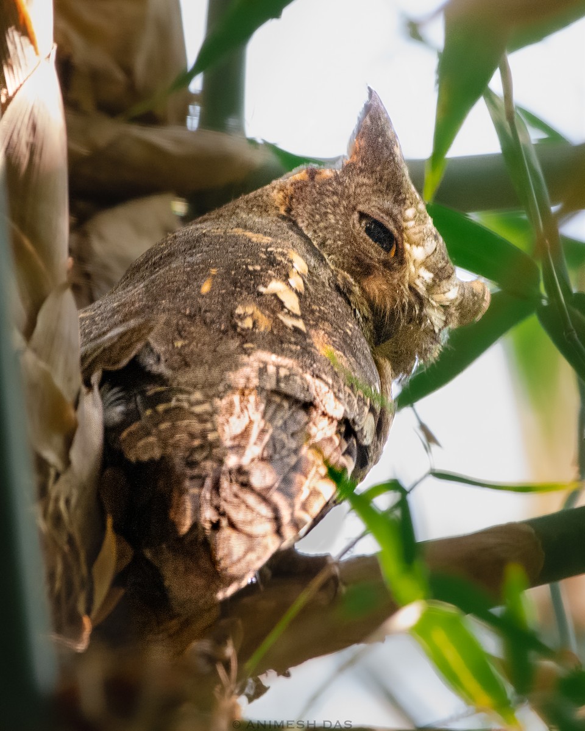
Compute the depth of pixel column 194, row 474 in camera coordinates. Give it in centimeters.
That's 30.0 centimeters.
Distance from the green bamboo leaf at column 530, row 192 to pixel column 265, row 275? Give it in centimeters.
They're about 9.4 centimeters apart.
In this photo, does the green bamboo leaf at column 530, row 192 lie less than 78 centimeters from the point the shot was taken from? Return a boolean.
true
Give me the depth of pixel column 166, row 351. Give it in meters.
Around 0.324 meters.
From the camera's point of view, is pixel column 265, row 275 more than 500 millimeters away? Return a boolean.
false
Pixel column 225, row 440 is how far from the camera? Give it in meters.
The depth is 0.305 meters.
